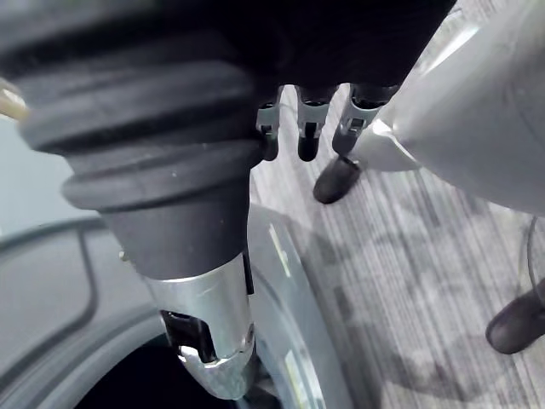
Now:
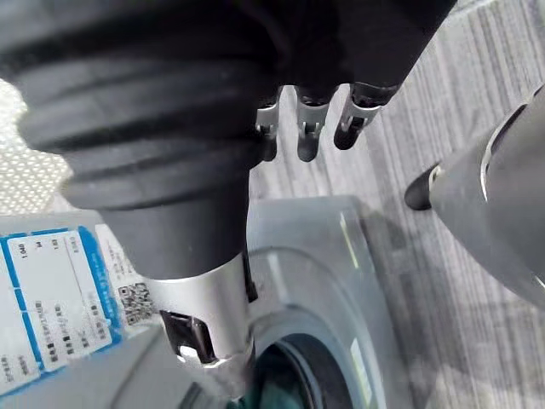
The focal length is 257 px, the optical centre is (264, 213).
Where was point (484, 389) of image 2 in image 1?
[427, 402]
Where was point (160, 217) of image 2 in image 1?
on the gripper
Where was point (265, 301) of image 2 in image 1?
hidden
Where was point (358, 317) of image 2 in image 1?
[291, 326]
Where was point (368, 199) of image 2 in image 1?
[299, 218]
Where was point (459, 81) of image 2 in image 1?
hidden
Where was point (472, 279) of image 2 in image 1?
[397, 286]
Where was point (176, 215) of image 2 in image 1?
on the gripper
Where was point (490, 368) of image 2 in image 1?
[429, 377]
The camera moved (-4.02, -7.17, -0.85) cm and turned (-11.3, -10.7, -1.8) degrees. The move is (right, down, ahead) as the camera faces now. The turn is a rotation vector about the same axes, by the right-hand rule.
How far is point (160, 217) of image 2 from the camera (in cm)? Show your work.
In image 1: it moves with the camera, so can't triangulate
Depth ≈ 5.4 cm
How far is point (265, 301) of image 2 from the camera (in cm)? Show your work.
In image 1: hidden, so can't triangulate
Depth ≈ 24.0 cm
